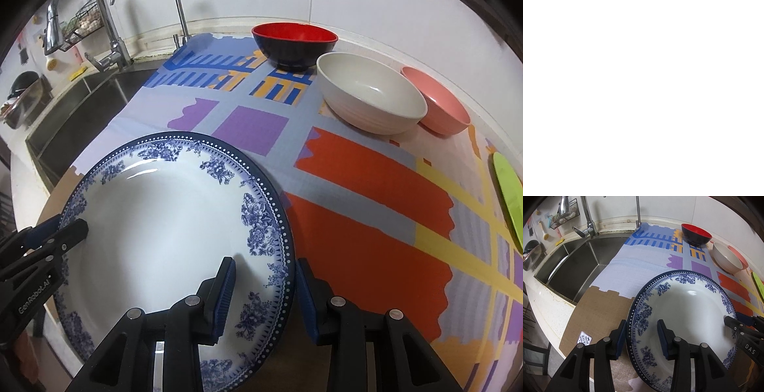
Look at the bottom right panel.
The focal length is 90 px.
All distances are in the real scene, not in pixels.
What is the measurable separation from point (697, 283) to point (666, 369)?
15.1 centimetres

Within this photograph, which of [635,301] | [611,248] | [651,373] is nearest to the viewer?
[651,373]

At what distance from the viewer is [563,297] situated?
0.559ft

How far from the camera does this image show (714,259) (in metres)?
0.218

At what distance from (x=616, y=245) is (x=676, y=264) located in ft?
1.005

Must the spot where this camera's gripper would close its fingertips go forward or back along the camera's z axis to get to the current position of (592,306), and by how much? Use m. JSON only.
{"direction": "forward", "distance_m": 0.021}

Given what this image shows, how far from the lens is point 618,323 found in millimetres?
135

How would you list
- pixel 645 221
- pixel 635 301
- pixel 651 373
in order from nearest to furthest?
pixel 651 373 → pixel 635 301 → pixel 645 221

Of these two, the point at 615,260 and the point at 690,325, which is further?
the point at 615,260

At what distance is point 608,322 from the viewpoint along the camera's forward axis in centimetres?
13.6

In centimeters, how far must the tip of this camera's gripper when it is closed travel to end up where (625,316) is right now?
2.9

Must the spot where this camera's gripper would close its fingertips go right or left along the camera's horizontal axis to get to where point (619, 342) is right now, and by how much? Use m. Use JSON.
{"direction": "left", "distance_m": 0.021}

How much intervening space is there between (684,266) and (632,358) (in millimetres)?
208

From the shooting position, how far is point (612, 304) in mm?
153

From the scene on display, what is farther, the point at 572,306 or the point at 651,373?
the point at 572,306

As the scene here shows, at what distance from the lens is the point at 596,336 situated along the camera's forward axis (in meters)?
0.124

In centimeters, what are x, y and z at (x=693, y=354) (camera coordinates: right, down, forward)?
(4.6, 5.1, 6.3)

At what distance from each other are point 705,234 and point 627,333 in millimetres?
393

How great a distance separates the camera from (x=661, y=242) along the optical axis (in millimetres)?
250

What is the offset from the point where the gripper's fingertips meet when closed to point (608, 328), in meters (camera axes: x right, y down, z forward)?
(-0.053, 0.011, 0.001)

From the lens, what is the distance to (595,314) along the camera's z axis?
14.4 centimetres

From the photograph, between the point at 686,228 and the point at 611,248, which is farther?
the point at 611,248

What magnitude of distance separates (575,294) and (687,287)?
500 mm

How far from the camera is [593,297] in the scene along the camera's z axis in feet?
0.530

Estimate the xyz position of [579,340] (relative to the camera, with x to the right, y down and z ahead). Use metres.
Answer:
(-0.107, 0.072, 0.119)

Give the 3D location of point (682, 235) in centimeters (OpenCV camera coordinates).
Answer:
(16.2, -25.4, 28.5)

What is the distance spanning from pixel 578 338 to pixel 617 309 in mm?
92
